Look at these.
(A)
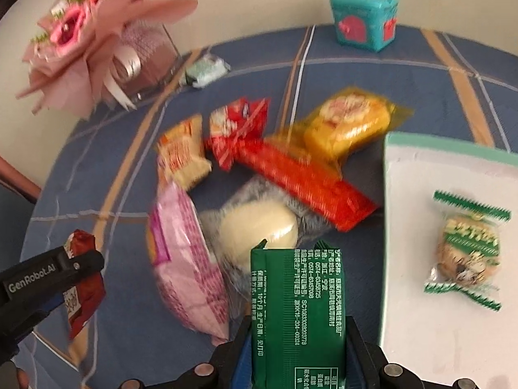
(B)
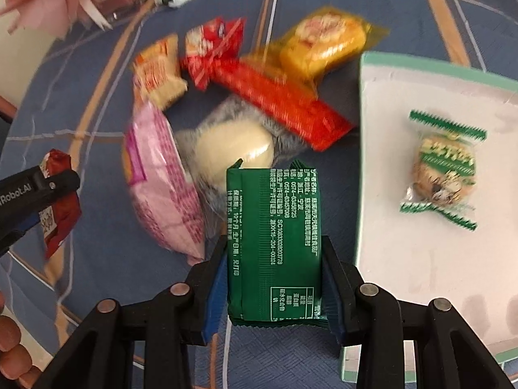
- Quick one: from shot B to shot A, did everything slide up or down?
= down
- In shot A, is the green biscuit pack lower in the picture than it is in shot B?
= yes
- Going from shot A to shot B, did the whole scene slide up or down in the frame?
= up
